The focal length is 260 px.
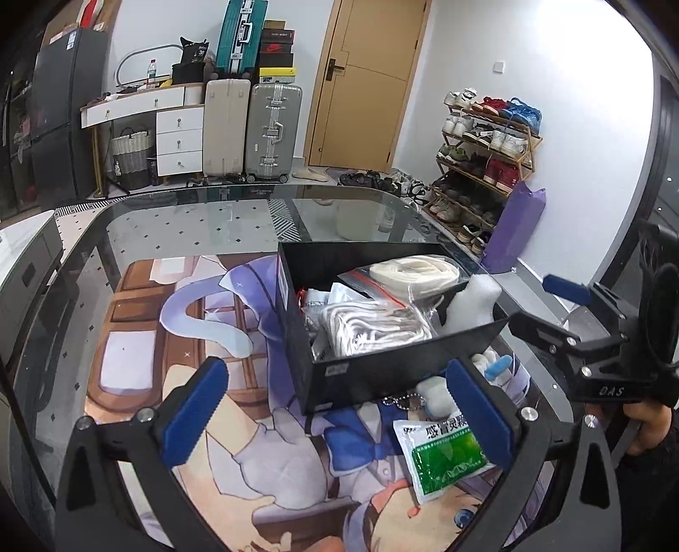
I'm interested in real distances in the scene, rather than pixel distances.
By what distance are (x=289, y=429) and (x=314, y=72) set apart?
7.956 feet

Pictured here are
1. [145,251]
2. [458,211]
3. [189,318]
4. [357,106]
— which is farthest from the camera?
[357,106]

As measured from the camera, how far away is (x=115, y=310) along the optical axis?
0.195 m

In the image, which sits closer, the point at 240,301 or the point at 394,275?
the point at 394,275

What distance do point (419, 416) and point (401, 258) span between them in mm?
145

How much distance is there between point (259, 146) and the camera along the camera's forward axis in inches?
61.49

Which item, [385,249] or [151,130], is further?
[151,130]

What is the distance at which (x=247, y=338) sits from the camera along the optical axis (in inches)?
8.52

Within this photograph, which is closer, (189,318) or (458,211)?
(189,318)

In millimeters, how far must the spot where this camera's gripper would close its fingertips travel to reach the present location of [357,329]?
50

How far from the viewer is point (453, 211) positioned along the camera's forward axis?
67.08 inches

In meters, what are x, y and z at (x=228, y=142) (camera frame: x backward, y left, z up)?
(-1.479, 0.748, 0.952)

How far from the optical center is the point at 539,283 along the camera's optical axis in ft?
4.117

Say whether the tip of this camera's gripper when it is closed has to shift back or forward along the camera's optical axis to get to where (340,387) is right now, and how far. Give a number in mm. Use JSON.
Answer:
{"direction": "forward", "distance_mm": 24}

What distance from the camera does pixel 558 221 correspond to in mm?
1080

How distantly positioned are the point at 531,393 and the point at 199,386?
12.24 inches

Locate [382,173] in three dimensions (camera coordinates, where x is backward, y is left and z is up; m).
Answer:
(-2.551, -0.461, 1.139)

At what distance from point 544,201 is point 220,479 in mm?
1728

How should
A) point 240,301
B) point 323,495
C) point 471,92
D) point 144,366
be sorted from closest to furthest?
point 323,495 < point 144,366 < point 240,301 < point 471,92

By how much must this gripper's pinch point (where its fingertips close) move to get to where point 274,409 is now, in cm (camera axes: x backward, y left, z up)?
(-4.1, 4.7, -5.9)

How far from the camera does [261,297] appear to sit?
25.9cm

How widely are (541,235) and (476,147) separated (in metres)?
0.742

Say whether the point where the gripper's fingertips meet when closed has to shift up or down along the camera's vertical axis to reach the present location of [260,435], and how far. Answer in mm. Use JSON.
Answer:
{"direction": "down", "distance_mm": 71}

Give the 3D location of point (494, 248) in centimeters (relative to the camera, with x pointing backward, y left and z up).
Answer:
(-130.9, -90.6, 19.8)

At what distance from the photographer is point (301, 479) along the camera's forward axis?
0.440ft

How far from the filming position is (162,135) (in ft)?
4.094

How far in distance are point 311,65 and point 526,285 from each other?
92.26 inches
